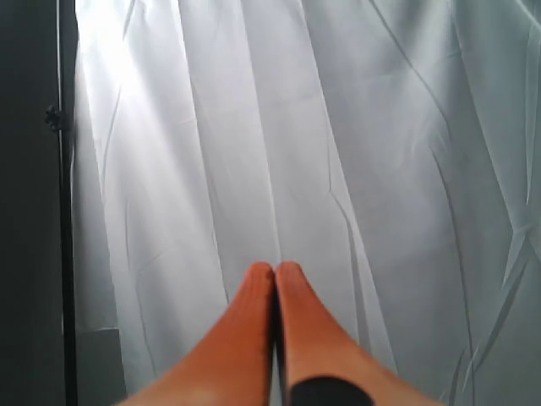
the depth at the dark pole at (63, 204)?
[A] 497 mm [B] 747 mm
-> [B]
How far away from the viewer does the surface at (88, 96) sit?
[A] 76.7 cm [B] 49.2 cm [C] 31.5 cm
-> [A]
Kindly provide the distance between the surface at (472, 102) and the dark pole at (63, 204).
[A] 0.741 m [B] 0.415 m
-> [A]
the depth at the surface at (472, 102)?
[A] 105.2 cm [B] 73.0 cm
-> [B]
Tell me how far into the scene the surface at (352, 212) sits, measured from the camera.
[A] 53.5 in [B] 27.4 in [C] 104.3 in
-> [B]
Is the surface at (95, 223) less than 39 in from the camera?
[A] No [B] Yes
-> [B]
